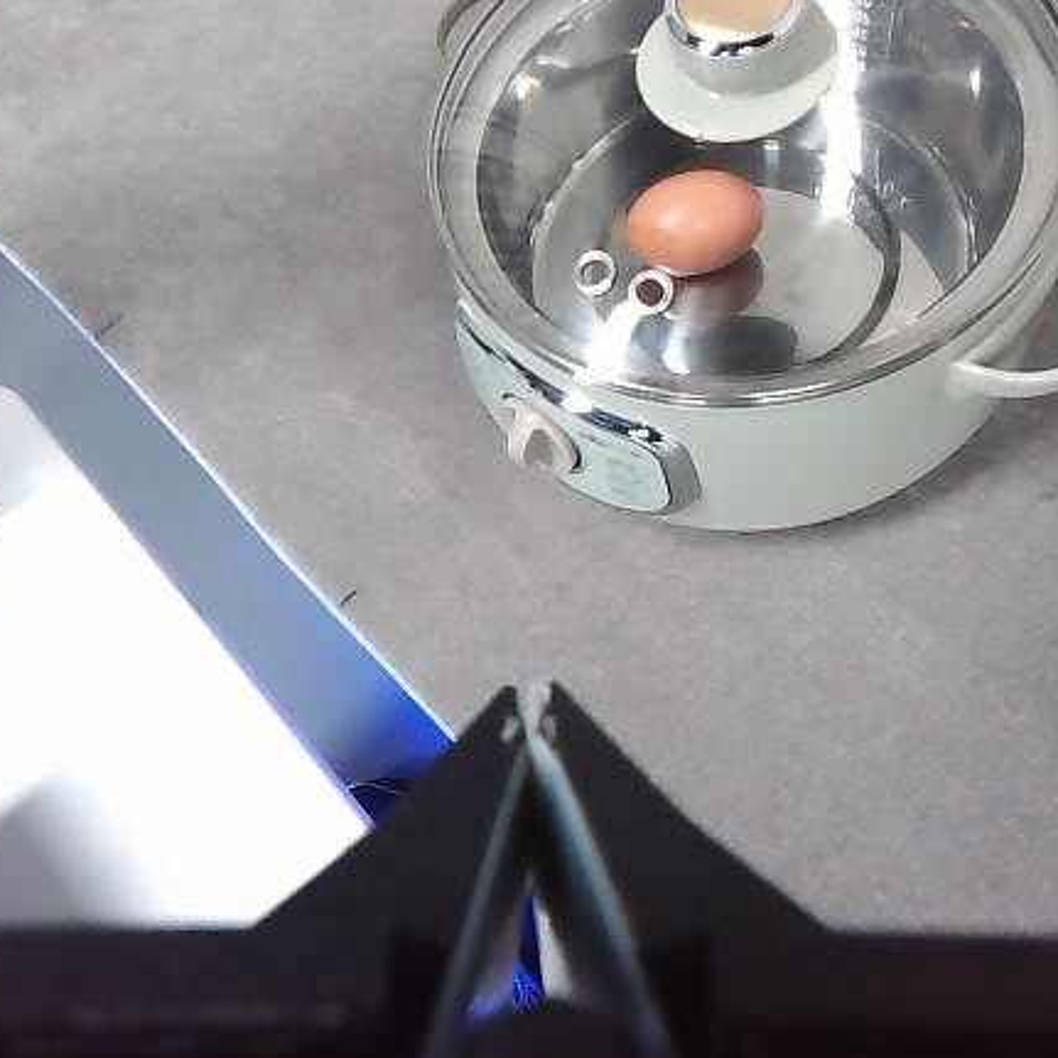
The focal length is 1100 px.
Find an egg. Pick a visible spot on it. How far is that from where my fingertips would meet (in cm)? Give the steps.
Where the fingertips would meet: at (531, 713), depth ≈ 13.4 cm
Egg: at (695, 222), depth ≈ 42.9 cm
Ahead = object depth - fingertip depth = 42.9 - 13.4 = 29.5 cm
Right of the fingertips ≈ 6.3 cm
Down from the fingertips ≈ -13.4 cm
Straight-line distance = sqrt(ahead^2 + right^2 + down^2) = sqrt(29.5^2 + 6.3^2 + (-13.4)^2) = 33.0 cm
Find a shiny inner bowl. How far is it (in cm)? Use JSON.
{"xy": [919, 190], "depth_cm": 48.7}
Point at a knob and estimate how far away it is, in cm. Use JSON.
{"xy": [538, 443], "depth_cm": 44.2}
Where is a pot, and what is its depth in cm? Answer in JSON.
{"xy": [803, 379], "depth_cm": 37.2}
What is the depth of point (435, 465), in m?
0.540
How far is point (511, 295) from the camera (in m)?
0.422
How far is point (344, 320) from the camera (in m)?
0.584
